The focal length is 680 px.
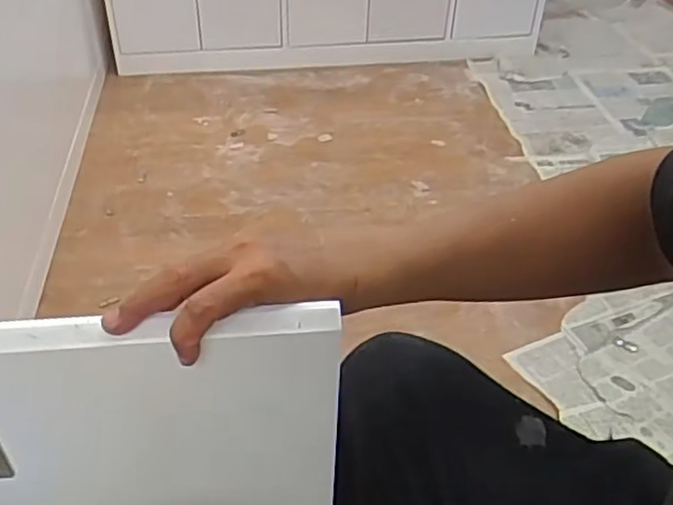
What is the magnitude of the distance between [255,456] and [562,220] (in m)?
0.29

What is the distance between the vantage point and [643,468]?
53.6 cm

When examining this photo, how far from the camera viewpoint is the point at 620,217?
0.48 m

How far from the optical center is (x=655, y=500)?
1.659ft

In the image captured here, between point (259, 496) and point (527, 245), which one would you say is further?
point (259, 496)

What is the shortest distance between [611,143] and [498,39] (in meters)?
0.61

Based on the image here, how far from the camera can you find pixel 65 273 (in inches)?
55.98

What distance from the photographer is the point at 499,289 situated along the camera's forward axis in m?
0.51

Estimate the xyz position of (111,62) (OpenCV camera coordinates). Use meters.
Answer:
(-0.725, -0.609, 2.205)

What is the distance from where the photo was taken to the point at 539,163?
1832 millimetres

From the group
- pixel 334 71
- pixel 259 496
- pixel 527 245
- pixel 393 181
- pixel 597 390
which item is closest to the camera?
pixel 527 245

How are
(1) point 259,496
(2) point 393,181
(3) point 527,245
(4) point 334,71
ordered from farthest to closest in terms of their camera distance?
(4) point 334,71
(2) point 393,181
(1) point 259,496
(3) point 527,245

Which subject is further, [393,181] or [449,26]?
[449,26]

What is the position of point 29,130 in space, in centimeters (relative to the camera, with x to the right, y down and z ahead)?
(-100.7, -39.9, 220.1)

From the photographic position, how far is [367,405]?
55.8 centimetres

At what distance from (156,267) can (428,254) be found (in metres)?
1.00

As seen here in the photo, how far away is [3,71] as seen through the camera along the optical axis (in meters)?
2.02

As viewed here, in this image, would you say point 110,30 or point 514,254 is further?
point 110,30

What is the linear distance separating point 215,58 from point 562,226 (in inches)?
74.05

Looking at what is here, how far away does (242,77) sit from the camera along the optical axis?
219.9cm

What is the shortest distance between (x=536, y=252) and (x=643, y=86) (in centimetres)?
194.5

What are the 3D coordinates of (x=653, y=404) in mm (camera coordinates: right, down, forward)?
(536, 260, 1176)

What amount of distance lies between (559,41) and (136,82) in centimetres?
142.3
